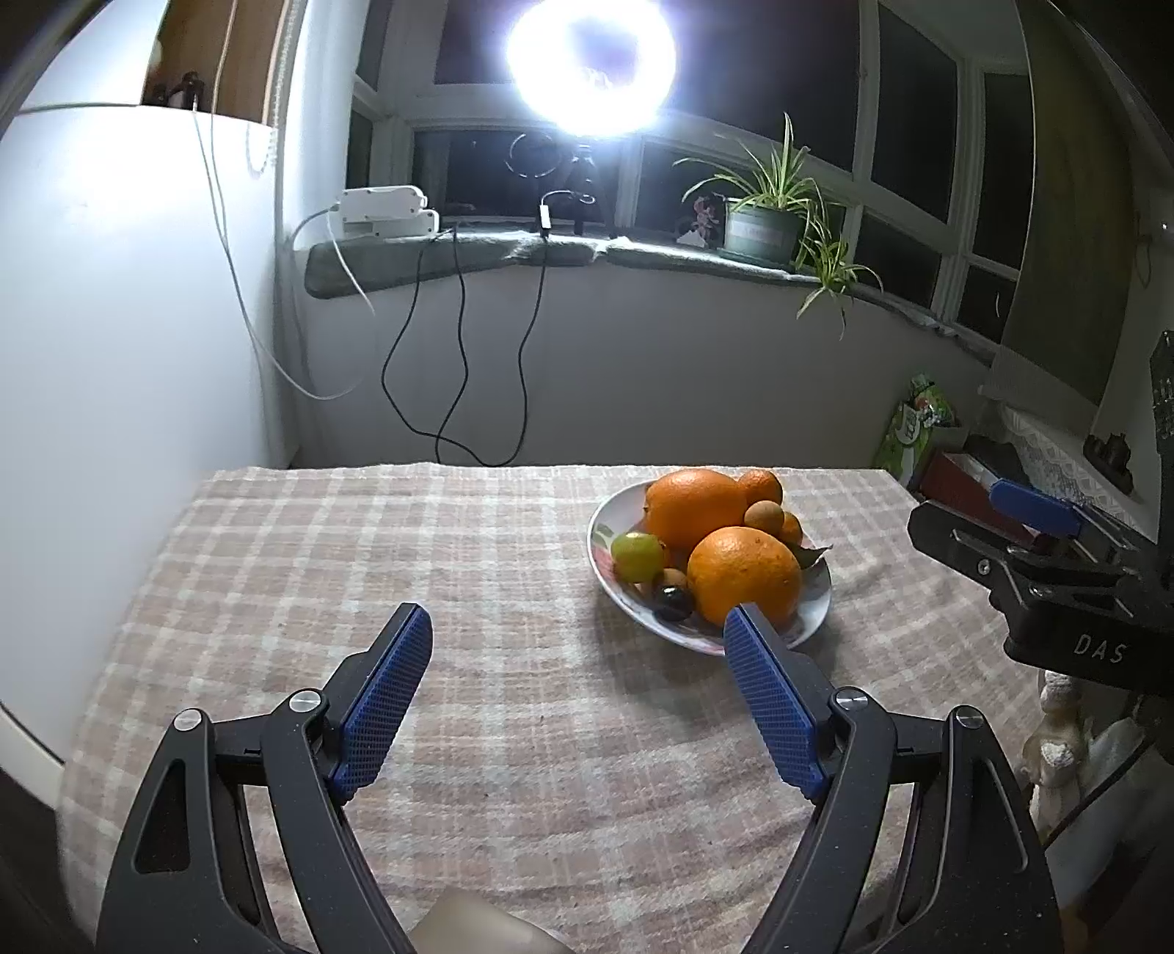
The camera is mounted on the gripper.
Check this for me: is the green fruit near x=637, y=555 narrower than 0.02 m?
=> nope
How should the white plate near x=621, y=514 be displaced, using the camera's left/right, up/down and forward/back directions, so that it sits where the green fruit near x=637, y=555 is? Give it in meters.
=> right: 0.004 m, down: 0.022 m, back: 0.062 m
